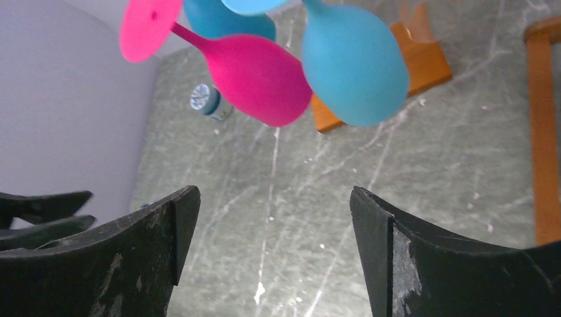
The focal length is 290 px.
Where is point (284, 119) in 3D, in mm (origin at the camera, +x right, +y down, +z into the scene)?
(-2, -39, 303)

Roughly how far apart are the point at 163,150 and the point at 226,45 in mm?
607

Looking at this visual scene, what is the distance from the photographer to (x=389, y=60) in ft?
0.69

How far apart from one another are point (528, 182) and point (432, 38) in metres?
0.23

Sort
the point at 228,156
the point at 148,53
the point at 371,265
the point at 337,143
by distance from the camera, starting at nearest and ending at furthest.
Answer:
the point at 371,265 < the point at 148,53 < the point at 337,143 < the point at 228,156

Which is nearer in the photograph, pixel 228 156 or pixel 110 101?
pixel 228 156

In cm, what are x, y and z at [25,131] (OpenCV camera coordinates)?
(-59.6, -6.0, 65.1)

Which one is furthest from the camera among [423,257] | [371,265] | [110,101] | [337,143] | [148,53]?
[110,101]

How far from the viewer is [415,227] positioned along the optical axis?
0.09m

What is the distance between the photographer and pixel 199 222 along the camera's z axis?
0.63 meters

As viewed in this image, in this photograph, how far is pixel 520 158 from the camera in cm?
33.7

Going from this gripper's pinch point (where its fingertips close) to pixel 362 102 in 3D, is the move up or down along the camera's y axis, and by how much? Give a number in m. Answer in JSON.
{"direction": "up", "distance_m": 0.062}

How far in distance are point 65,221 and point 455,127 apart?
515 mm

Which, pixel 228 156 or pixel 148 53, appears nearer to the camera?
pixel 148 53

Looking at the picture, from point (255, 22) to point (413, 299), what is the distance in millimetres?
331

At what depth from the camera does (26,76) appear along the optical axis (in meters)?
0.65

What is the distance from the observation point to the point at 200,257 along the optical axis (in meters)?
0.61

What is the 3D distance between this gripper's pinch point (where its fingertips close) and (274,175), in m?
0.39

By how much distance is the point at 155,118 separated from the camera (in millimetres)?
841

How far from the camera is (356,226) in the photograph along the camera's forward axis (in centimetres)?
13.7

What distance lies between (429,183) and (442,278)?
1.183 ft

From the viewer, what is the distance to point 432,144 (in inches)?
15.58

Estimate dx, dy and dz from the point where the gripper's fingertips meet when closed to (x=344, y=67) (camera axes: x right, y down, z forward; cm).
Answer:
(4.7, -8.2, 5.4)

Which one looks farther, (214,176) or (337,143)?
(214,176)

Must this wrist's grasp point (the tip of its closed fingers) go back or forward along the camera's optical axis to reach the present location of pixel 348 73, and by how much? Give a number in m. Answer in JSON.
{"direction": "forward", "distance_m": 0.056}

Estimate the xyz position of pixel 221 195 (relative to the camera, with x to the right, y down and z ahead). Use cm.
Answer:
(-13.7, 8.1, 61.3)

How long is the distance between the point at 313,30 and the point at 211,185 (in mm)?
503
